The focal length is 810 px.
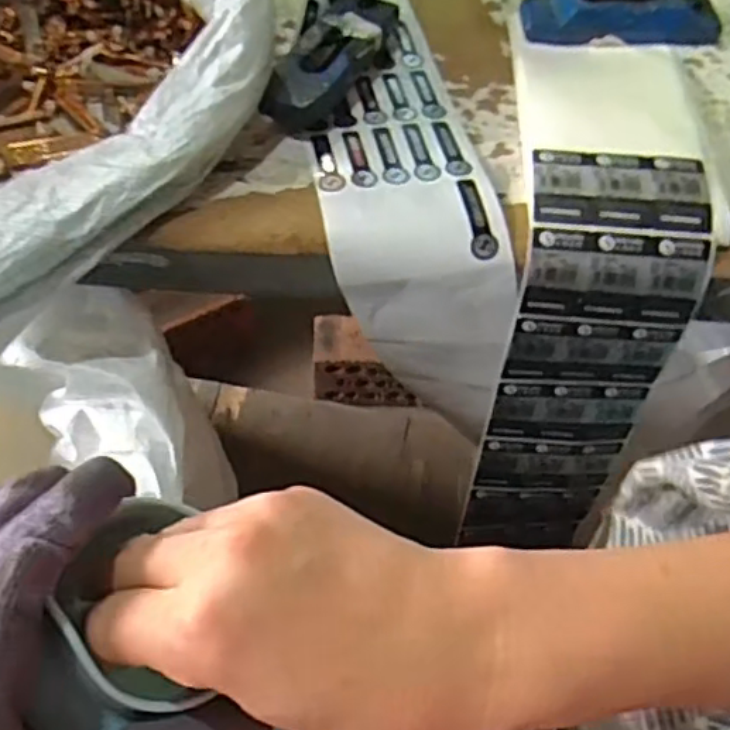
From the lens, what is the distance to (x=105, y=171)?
433 millimetres

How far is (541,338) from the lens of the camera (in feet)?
1.62

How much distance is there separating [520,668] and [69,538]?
0.12 m

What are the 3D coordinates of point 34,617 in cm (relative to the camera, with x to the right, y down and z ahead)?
(-8.7, 6.7, 20.9)

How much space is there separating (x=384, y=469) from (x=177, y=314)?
0.38 metres

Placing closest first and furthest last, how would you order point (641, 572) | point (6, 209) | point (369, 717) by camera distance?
point (369, 717) < point (641, 572) < point (6, 209)

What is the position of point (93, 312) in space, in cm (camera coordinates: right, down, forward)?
(-17.0, -3.3, 50.2)

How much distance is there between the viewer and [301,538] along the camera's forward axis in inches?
8.30

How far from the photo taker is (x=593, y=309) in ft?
1.57

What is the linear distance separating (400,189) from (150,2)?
9.35 inches

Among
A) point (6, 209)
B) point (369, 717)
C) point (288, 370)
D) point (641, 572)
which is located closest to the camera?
point (369, 717)

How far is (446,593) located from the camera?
0.701ft

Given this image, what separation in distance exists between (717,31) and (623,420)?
0.933 ft

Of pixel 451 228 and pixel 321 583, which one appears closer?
pixel 321 583

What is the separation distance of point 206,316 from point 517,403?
785 mm

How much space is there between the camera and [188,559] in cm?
21.3

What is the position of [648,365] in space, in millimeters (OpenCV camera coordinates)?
(180, 0, 514)

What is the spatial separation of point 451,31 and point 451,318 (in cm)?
23.3

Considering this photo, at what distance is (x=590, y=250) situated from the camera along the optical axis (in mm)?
457

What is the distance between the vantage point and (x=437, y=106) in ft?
1.73

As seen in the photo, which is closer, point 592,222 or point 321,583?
point 321,583

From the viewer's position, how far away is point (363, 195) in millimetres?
468
